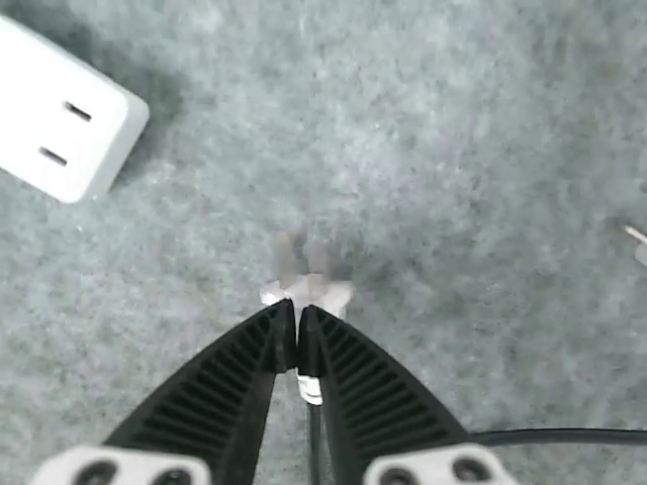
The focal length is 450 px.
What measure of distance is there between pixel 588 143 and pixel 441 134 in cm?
4.5

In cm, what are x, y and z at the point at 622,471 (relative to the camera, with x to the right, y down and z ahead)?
(10.8, 8.5, 16.8)

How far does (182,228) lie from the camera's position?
134 mm

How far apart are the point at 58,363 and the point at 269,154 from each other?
0.303 ft

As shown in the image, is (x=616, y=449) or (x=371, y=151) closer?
(x=371, y=151)

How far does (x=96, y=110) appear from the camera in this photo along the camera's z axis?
10.8 centimetres

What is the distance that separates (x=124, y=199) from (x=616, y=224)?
14.9 cm

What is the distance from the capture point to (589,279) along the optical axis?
148 mm

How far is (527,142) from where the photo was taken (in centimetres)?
13.5

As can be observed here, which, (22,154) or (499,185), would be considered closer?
(22,154)

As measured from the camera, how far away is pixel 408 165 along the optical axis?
5.29 inches

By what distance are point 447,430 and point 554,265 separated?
0.083m

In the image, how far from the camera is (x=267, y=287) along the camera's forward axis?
14.0 centimetres

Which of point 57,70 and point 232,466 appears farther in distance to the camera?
point 57,70

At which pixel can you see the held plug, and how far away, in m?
(321,293), 0.137 m

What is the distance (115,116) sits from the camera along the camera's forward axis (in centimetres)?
11.0

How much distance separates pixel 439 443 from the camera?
0.082 metres

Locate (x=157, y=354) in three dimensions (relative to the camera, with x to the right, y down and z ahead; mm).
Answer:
(-55, 35, 143)
